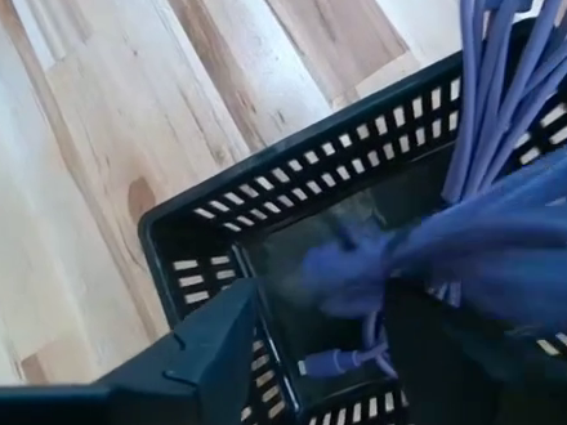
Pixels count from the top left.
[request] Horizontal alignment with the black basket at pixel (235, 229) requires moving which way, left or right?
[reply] left
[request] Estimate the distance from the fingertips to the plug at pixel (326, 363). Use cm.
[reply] 7.5
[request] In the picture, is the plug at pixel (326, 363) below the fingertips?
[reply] yes
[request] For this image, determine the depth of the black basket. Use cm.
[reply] 19.0
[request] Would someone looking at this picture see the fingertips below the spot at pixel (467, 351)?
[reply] no
